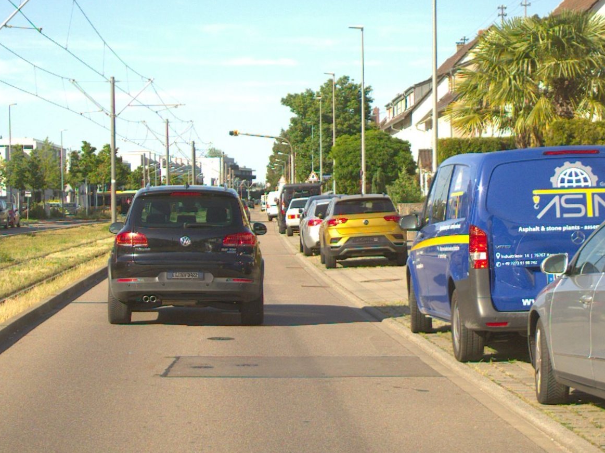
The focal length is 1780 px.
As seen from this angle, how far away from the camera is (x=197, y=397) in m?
13.4

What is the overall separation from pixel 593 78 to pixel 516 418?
26670mm

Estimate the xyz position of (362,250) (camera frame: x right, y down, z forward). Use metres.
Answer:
(1.26, 0.50, 37.86)

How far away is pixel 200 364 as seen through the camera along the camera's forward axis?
16.0 meters

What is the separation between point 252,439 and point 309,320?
10772 mm

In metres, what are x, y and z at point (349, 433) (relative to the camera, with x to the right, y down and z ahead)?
(0.30, 1.32, 11.50)

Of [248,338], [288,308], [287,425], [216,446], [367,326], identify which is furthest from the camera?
[288,308]

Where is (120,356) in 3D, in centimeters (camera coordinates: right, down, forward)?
(-171, 121, 1674)

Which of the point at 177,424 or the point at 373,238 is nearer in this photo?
the point at 177,424

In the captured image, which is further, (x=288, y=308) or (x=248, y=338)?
(x=288, y=308)

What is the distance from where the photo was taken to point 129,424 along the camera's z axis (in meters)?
12.0

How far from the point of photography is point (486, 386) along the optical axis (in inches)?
564

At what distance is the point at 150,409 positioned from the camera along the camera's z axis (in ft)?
41.3

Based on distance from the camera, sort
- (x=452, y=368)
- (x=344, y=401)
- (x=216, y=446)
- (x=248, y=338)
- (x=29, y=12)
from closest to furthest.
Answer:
(x=216, y=446), (x=344, y=401), (x=452, y=368), (x=248, y=338), (x=29, y=12)

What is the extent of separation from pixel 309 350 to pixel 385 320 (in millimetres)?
4188

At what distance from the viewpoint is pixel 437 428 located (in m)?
11.8

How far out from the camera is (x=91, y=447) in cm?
1074

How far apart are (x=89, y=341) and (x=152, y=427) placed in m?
7.05

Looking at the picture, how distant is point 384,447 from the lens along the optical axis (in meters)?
10.8

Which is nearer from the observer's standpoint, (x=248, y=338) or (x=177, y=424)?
(x=177, y=424)

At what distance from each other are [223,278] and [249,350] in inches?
101

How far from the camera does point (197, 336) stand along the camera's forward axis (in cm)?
1928

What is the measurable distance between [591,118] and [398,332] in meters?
19.9
